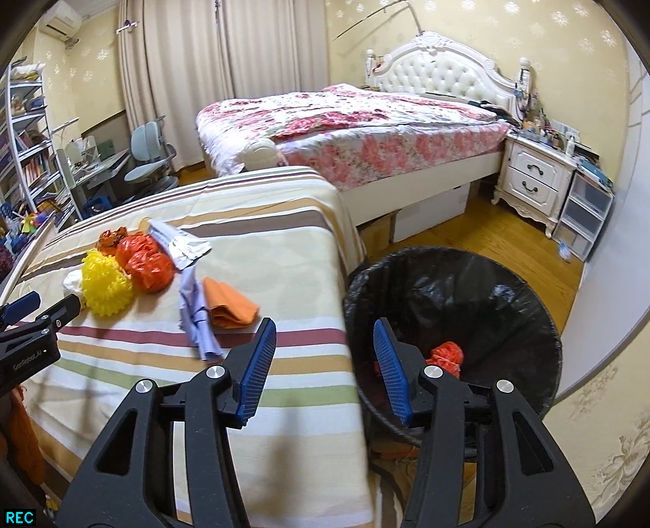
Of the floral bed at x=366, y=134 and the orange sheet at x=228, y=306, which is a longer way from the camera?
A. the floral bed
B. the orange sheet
A
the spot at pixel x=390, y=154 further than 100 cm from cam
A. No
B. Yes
A
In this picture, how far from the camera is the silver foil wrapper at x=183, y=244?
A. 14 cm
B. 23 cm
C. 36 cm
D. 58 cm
B
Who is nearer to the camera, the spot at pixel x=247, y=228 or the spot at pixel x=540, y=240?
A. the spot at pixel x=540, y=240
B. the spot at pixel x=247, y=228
B
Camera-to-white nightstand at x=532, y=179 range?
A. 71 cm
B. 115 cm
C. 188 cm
B
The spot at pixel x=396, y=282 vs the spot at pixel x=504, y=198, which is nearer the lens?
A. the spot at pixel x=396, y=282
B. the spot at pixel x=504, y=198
A
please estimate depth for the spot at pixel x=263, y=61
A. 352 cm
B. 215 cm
B
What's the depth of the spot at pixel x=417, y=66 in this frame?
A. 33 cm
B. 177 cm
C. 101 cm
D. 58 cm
B
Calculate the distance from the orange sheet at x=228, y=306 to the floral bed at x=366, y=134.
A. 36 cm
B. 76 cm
B
